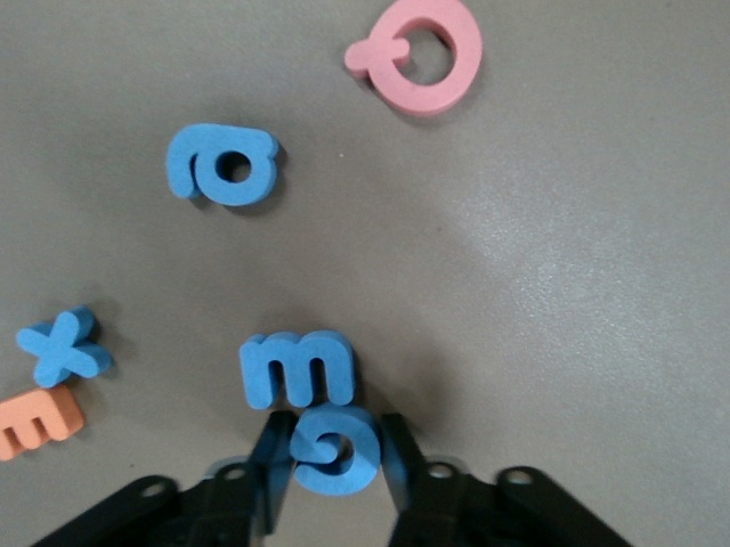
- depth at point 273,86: 14 cm
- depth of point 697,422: 15 cm
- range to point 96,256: 15 cm
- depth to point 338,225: 14 cm
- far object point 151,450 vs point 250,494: point 151,450
